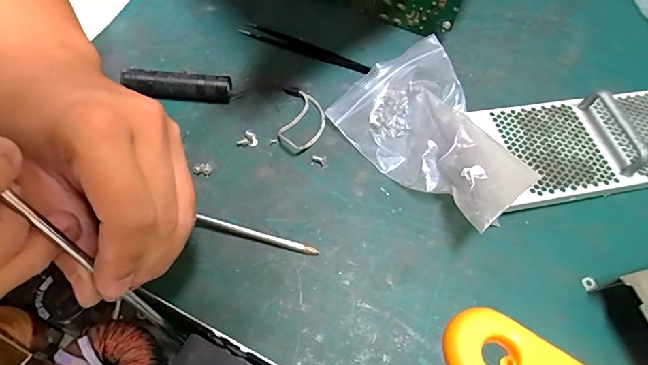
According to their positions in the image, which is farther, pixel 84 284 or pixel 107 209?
pixel 84 284

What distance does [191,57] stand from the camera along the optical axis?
1.215 feet

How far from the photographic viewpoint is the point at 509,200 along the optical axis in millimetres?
256

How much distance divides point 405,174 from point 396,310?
0.099m

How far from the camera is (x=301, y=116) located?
346 millimetres

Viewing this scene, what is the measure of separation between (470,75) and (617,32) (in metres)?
0.177

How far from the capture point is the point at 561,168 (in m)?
0.315

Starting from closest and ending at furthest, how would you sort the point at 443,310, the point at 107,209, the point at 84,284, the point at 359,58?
the point at 107,209 → the point at 84,284 → the point at 443,310 → the point at 359,58

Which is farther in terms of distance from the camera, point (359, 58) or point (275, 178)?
point (359, 58)

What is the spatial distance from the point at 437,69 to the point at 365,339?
0.728ft

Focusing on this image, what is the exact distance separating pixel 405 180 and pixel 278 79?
140 millimetres

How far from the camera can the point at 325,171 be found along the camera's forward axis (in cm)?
31.9

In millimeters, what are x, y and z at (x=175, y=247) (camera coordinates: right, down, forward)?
(-75, 33, 214)

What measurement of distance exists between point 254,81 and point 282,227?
0.136 m

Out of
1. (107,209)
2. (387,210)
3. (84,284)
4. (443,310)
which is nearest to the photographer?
(107,209)

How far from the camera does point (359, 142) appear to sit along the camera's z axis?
0.329 metres

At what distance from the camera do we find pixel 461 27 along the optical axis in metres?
0.409

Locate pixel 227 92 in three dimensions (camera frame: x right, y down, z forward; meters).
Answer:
(-0.077, -0.072, 0.341)

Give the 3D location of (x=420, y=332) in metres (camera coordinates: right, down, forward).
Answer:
(0.060, 0.093, 0.264)

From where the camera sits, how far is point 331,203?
0.305 m

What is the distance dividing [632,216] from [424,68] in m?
0.190

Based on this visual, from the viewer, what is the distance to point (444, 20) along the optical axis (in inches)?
14.82
